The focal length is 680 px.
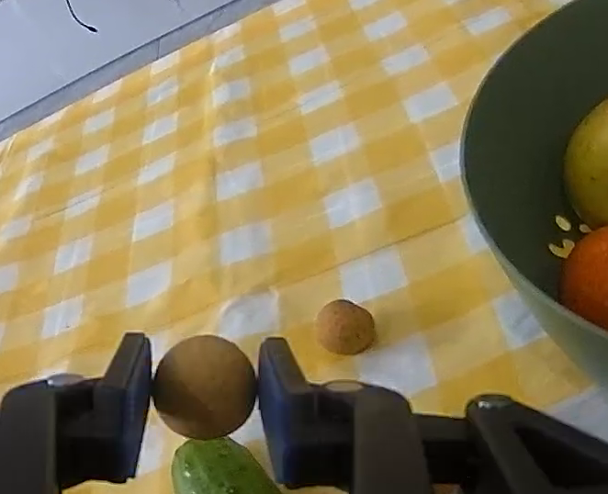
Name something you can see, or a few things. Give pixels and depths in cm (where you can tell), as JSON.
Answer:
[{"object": "brown fruit", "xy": [203, 387], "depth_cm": 12.4}, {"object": "green bowl", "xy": [512, 233]}]

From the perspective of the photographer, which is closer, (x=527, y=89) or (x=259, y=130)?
(x=527, y=89)

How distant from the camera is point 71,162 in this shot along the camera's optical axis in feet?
1.74

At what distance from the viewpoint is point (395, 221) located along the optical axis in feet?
1.12

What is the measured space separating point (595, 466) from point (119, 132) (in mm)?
504

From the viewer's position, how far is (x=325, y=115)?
1.402 ft

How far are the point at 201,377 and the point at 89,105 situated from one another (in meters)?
0.53

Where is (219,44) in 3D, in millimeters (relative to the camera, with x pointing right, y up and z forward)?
(-71, 172, 569)

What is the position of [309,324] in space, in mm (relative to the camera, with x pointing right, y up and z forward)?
(3, -35, 316)

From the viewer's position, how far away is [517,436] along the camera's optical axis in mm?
86

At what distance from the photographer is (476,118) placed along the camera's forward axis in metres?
0.24

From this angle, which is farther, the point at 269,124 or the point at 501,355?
the point at 269,124

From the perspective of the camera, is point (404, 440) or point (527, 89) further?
point (527, 89)

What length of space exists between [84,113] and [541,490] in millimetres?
580

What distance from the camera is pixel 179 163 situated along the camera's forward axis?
460 mm

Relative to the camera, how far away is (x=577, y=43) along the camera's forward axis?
0.870 feet

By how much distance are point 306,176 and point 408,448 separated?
317 millimetres

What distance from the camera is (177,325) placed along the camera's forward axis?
0.35 meters
